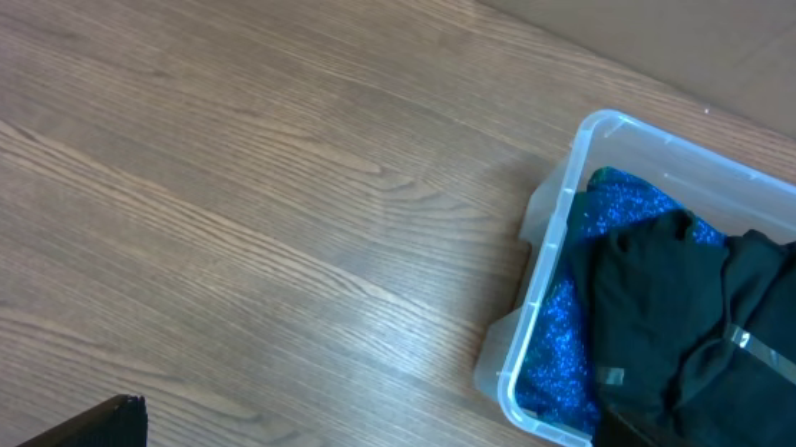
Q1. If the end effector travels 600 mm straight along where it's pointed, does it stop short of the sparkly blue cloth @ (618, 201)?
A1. no

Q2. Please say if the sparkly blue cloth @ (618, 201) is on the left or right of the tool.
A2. right

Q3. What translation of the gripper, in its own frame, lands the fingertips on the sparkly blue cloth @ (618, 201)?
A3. right by 213 mm, then down by 56 mm, then forward by 305 mm

